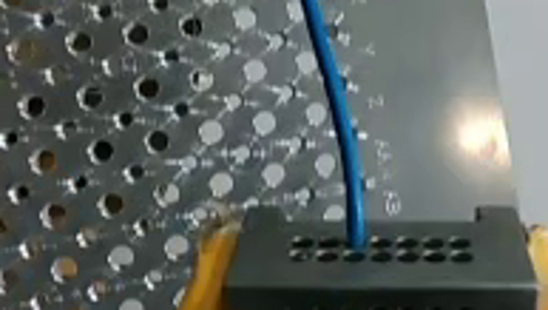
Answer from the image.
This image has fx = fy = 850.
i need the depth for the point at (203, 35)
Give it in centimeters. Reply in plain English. Around 32 cm.
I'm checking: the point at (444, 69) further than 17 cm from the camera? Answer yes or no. yes
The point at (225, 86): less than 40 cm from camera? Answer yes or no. yes
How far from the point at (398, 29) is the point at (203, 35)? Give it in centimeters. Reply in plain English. 7 cm
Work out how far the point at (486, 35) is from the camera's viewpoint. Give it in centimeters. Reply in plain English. The point at (486, 35) sits about 32 cm away.
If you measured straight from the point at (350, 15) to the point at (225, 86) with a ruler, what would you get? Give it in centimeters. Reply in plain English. Straight line: 5 cm.
